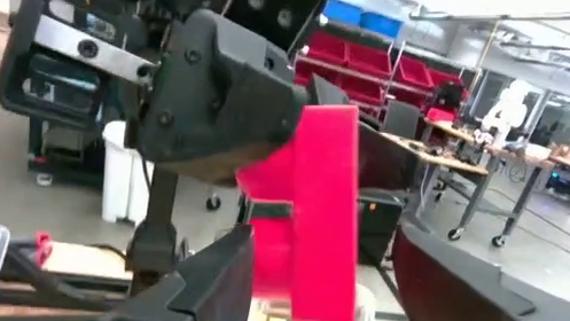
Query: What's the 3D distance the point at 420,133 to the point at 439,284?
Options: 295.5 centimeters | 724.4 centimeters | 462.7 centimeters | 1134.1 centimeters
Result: 462.7 centimeters
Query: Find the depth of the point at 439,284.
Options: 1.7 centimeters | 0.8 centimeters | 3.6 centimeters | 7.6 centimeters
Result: 7.6 centimeters
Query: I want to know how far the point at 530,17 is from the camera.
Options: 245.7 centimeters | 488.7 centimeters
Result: 488.7 centimeters
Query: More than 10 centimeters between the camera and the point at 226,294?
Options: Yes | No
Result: No
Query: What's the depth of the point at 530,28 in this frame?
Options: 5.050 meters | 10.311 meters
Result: 5.050 meters
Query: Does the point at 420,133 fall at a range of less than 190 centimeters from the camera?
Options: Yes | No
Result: No
